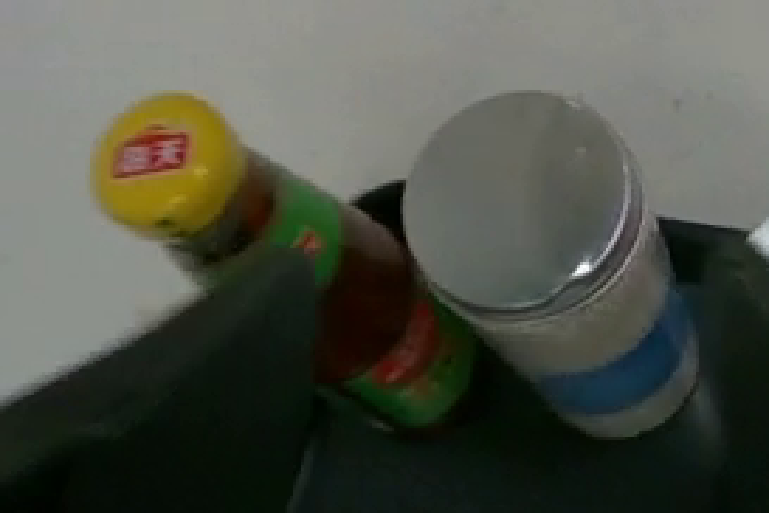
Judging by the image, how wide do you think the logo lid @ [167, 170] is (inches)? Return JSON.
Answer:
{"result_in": 1.3}
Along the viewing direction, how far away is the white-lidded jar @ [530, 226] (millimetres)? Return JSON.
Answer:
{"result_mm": 264}
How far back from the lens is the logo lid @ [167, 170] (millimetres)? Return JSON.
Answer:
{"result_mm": 245}
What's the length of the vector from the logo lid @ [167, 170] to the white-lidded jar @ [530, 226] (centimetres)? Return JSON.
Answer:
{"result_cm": 8.4}
